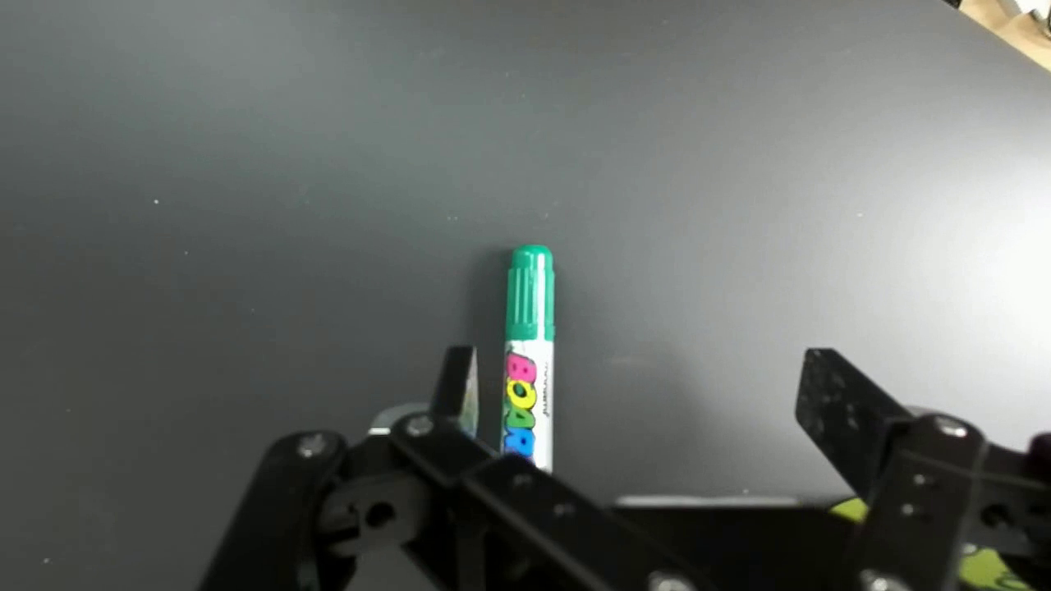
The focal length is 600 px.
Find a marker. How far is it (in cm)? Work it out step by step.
Pixel: (527, 440)
Endpoints: (505, 358), (553, 358)
Span in pixels = 553 − 505 = 48 px
Actual span ≈ 1.6 cm
Distance = focal length × actual span / span in pixels = 600 × 1.6 / 48 = 20.0 cm
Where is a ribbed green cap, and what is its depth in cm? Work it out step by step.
Pixel: (530, 276)
Endpoints: (530, 245), (530, 339)
Span in pixels = 339 − 245 = 94 px
Actual span ≈ 3.3 cm
Distance = focal length × actual span / span in pixels = 600 × 3.3 / 94 = 21.1 cm
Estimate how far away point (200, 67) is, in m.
0.22
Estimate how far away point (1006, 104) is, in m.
0.23
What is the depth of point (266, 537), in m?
0.09
